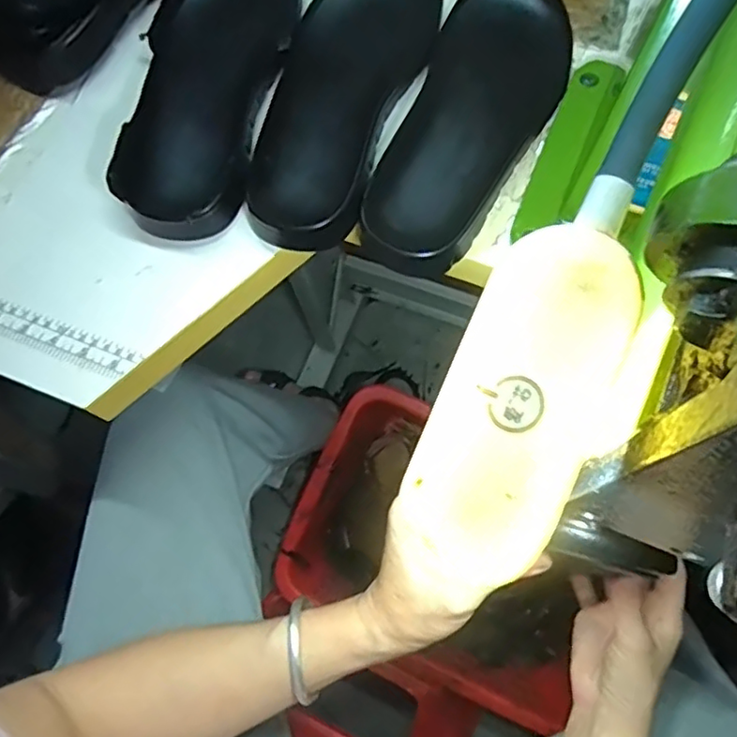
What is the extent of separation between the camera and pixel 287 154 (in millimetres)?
469

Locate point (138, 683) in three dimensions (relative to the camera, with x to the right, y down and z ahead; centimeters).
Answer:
(-13.1, 18.1, 35.4)

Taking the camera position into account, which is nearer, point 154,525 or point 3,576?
point 154,525

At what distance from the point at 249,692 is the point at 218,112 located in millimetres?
408

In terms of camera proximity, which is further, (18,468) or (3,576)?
(3,576)

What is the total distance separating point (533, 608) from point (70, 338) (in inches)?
29.86

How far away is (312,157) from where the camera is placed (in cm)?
47.3

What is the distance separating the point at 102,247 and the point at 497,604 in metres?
0.759

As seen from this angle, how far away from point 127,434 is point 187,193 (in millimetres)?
260

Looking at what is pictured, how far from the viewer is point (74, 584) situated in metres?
0.537

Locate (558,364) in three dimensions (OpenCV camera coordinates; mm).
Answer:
(40, -1, 128)

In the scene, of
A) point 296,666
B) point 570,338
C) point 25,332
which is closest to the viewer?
point 570,338

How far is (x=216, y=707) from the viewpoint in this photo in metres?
0.356

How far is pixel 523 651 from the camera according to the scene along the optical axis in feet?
2.951

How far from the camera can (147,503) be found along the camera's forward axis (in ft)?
1.857

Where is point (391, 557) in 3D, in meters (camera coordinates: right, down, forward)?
(0.013, 0.104, 0.333)

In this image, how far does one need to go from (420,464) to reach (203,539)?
1.587 feet

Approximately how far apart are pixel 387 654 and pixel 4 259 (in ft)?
1.303

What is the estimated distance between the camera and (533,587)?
0.918m

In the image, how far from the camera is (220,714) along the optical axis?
35.9cm

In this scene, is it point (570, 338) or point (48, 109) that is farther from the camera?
point (48, 109)

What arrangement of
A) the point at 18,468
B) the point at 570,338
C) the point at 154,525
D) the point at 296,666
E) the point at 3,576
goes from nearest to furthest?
the point at 570,338 → the point at 296,666 → the point at 154,525 → the point at 18,468 → the point at 3,576

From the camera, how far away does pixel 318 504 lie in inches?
35.80
